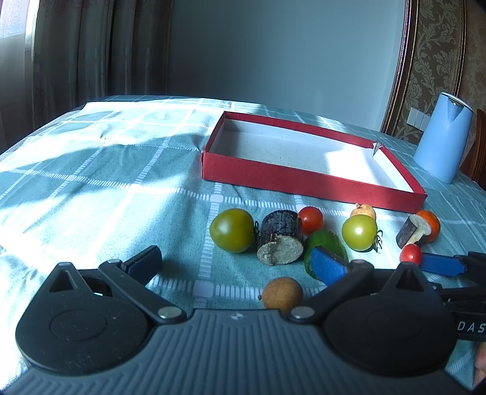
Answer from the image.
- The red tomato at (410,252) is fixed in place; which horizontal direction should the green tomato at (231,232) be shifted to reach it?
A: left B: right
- B
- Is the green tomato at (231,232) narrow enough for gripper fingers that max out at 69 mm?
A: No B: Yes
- B
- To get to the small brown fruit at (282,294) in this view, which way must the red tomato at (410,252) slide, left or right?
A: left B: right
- A
